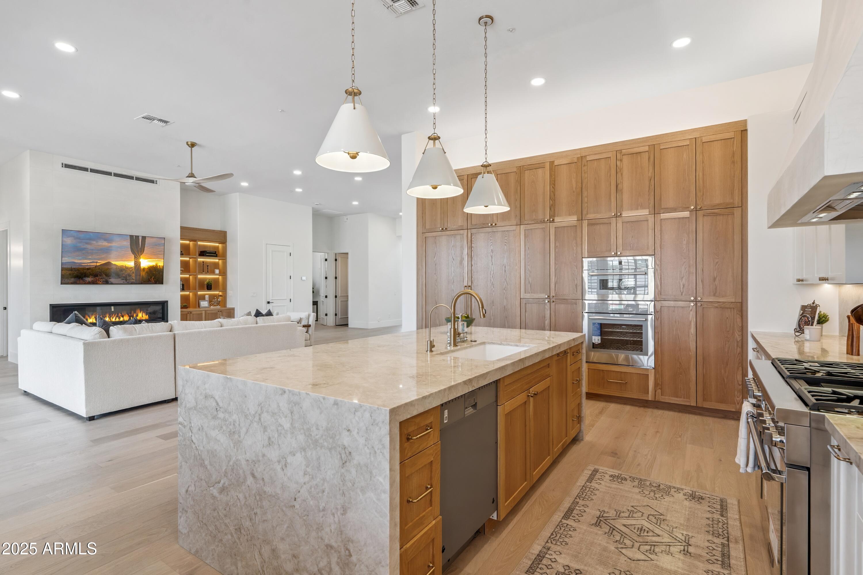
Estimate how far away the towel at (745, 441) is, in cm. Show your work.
Edges: (744, 401), (748, 472)
Physical size ~ 41.2 cm
Size in pixels = sqrt((748 - 744)**2 + (472 - 401)**2) = 71 px
Focal length ~ 430 px
Depth = focal length * physical size / size in pixels = 430 * 41.2 / 71 = 249.5 cm
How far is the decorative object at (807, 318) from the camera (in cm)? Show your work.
Edges: (814, 300), (795, 336)
Physical size ~ 34.8 cm
Size in pixels = sqrt((814 - 795)**2 + (336 - 300)**2) = 41 px
Depth = focal length * physical size / size in pixels = 430 * 34.8 / 41 = 365.0 cm
